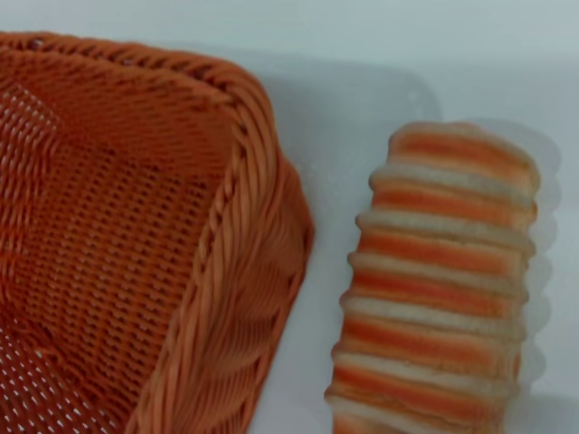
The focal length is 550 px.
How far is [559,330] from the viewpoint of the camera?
0.23m

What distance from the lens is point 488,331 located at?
198mm

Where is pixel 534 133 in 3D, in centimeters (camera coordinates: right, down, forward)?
(10.6, -3.8, 24.6)

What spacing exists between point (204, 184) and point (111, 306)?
0.10 metres

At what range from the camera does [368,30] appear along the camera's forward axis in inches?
11.54

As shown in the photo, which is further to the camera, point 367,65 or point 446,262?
point 367,65

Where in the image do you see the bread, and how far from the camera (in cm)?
[444,290], 20.3 cm

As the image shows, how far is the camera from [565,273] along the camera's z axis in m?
0.23

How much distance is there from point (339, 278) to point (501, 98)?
0.379ft

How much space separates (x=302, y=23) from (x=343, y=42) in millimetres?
31

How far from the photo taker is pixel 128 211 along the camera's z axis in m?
0.35

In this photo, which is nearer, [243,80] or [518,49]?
[243,80]

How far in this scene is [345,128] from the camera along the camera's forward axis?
0.956ft

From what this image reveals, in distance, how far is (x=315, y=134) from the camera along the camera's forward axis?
30.0 cm

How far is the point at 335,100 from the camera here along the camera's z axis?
0.30m

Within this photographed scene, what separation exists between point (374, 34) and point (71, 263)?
9.42 inches

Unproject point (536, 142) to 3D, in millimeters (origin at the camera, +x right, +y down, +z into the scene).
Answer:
(107, -34, 244)
